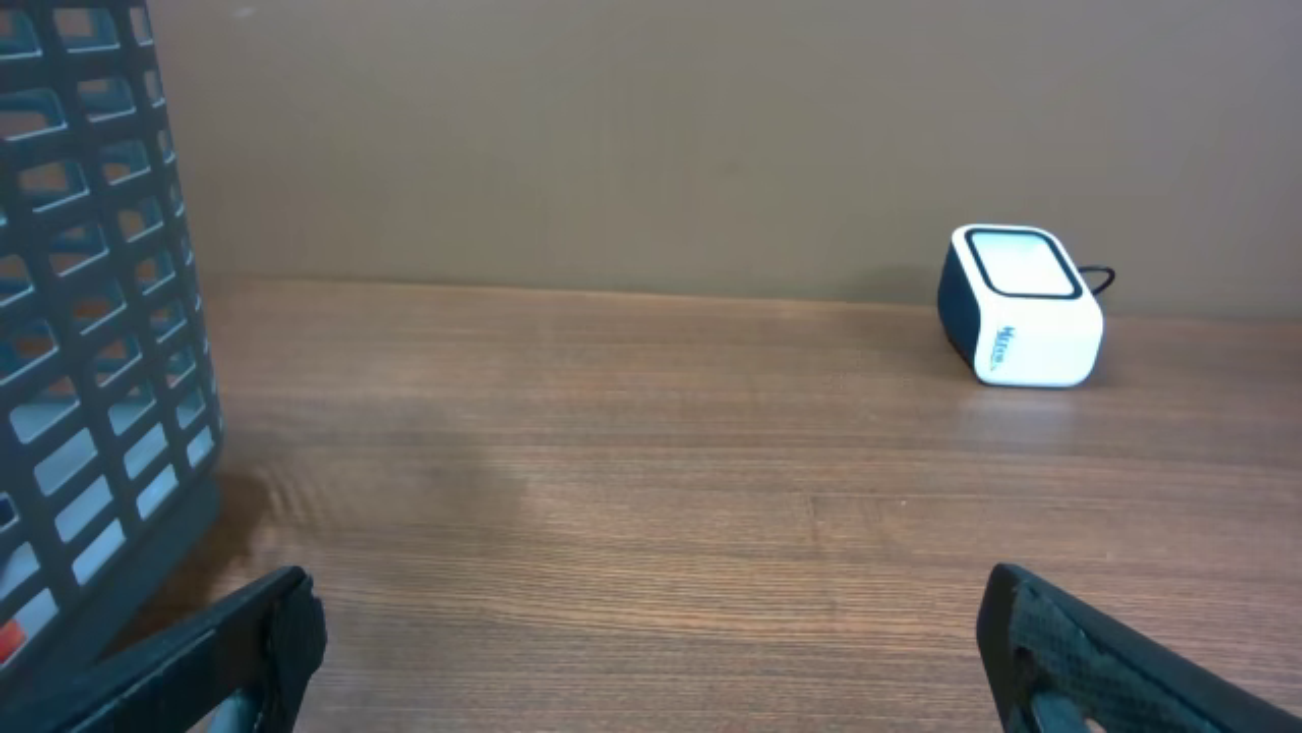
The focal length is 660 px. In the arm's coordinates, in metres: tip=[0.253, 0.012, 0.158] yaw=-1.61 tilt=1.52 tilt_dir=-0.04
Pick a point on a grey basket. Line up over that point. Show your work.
Grey basket: pixel (110, 416)
Where the gripper would land: below the picture
Offset right in the picture ≈ -0.218 m
Offset up in the picture ≈ 0.154 m
Picture right, in the arm's axes = (cos(yaw), sin(yaw)) = (cos(-1.61), sin(-1.61)) = (-0.039, -0.999)
Picture up, in the arm's axes = (-sin(yaw), cos(yaw)) = (0.999, -0.039)
Move = offset right · picture right + offset up · picture up = -0.218 · (-0.039, -0.999) + 0.154 · (0.999, -0.039) = (0.162, 0.212) m
Goal = tip + move = (0.253, 0.012) + (0.162, 0.212) = (0.415, 0.224) m
Distance to move = √(0.162² + 0.212²) = 0.267 m
Lined up before moving (within 0.02 m)? 0.267 ≥ 0.02, so no
